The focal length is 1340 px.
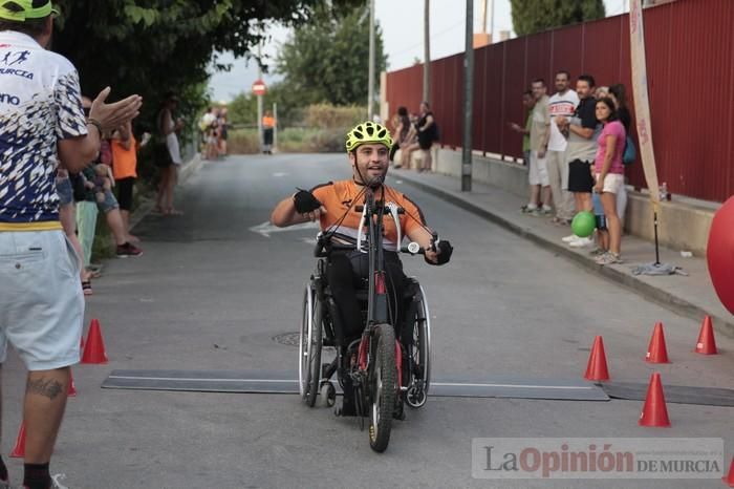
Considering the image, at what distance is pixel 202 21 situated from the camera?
15.9 meters

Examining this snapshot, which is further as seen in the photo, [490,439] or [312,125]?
[312,125]

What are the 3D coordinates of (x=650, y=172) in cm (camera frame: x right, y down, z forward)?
(280, -71, 1323)

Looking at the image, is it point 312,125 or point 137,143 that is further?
point 312,125

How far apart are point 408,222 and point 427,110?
25622 mm

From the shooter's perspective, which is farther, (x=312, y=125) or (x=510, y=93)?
(x=312, y=125)

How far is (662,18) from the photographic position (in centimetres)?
1645

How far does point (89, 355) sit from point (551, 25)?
35.6 meters

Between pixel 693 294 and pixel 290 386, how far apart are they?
16.8 ft

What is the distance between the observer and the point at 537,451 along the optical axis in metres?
6.51

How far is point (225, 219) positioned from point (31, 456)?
14.8 m

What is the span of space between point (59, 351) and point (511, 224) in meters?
14.1

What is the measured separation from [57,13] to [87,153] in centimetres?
106

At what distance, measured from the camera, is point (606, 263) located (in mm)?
13867

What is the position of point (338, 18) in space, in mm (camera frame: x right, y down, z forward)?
(-458, -3590, 21266)

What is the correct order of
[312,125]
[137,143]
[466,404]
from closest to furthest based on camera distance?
[466,404] < [137,143] < [312,125]

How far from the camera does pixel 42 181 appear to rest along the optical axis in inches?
201

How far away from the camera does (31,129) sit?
504 cm

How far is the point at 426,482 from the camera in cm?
594

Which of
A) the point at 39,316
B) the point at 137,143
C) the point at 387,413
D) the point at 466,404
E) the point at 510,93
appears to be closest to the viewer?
the point at 39,316

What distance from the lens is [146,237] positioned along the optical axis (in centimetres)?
1730

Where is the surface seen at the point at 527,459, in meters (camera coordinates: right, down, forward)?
(0.77, 1.02, 6.38)

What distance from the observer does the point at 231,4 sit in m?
16.1
